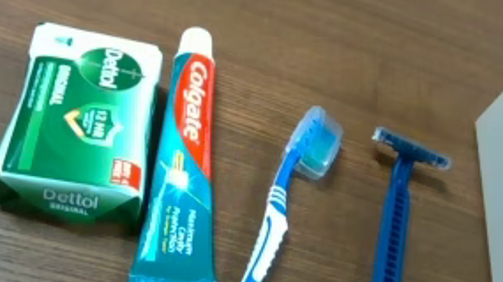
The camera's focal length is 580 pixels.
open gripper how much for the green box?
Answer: 5 centimeters.
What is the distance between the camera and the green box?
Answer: 22 centimeters.
